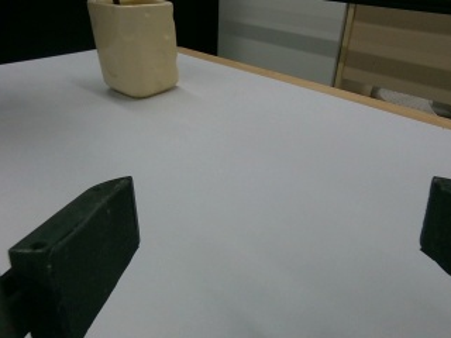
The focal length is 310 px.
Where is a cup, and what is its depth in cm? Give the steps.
Position in the image: (136, 47)
Endpoints: (98, 50), (175, 44)
Apparent size = √((175 − 98)² + (50 − 44)²) = 77 px
Actual size ≈ 9.6 cm
Distance = focal length × actual size / apparent size = 310 × 9.6 / 77 = 38.6 cm
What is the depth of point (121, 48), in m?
0.359
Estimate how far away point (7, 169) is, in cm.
25.9
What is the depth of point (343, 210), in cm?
23.4
